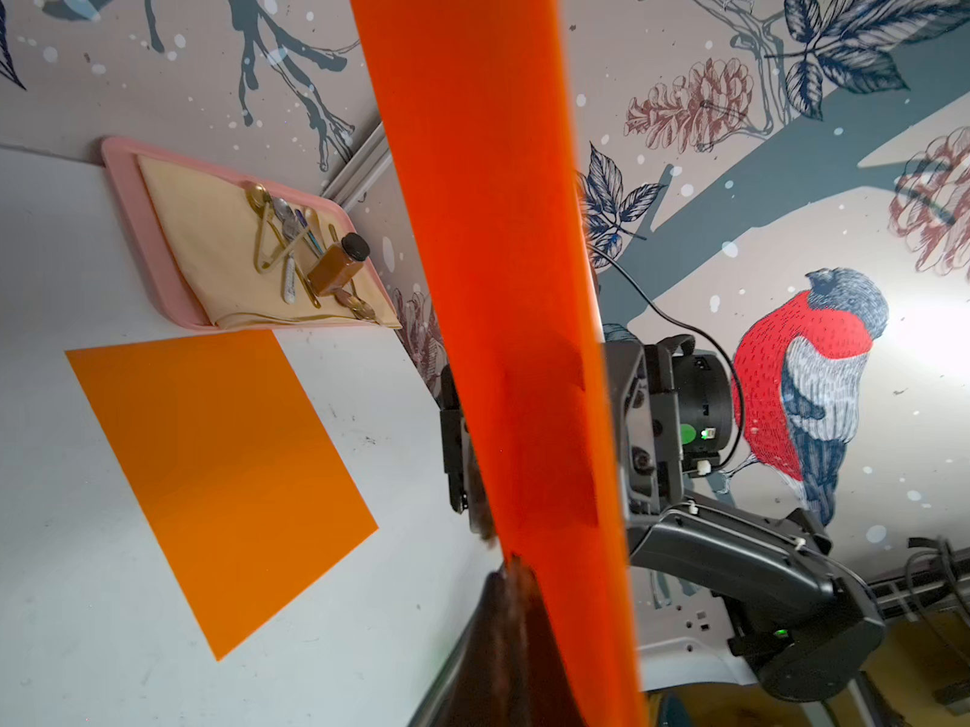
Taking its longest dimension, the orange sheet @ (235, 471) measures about 29.2 cm.
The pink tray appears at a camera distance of 47.1 cm.
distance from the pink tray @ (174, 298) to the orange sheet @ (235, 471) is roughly 20.3 cm
